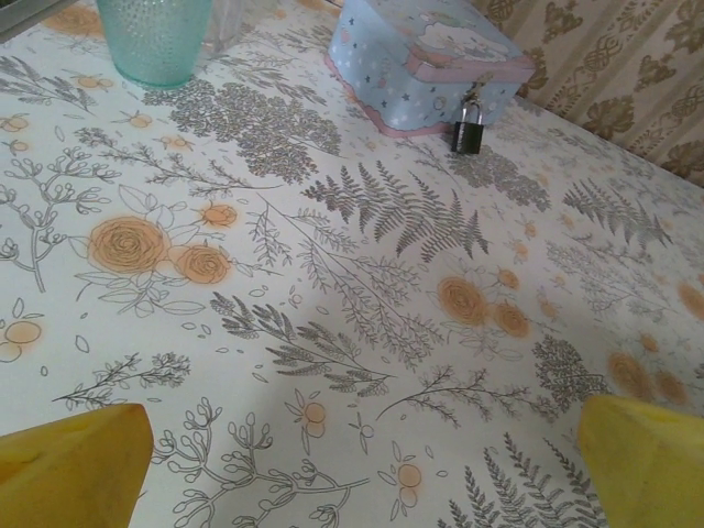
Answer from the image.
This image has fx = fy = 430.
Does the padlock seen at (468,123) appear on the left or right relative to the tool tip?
Should be right.
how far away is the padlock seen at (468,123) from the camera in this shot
0.410 metres, roughly.
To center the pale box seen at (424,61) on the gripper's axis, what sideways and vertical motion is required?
It's 0.051 metres right and 0.070 metres up.
